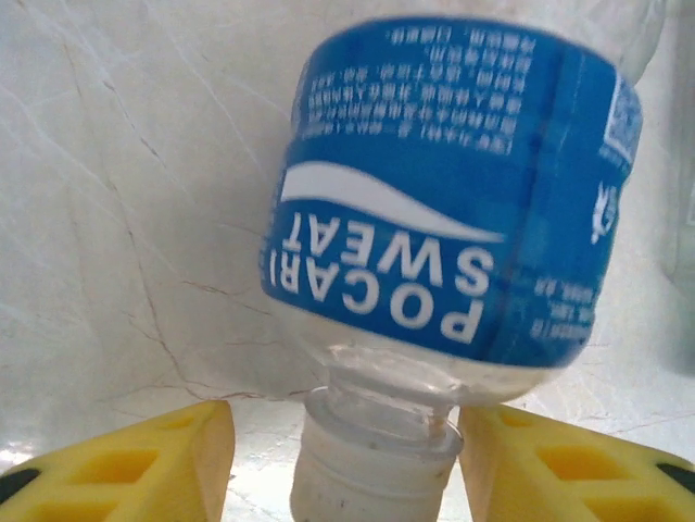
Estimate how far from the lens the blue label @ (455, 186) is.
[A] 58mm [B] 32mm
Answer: [A]
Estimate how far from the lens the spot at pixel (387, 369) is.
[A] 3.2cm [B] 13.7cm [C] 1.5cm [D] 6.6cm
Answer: [D]
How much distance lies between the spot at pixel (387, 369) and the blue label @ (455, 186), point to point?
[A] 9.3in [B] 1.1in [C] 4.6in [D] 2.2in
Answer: [B]
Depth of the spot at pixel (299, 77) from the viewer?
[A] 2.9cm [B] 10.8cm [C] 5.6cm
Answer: [B]
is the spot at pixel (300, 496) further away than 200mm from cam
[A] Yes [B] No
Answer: [B]
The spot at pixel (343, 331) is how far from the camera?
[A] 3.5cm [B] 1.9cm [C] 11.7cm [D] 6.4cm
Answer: [D]
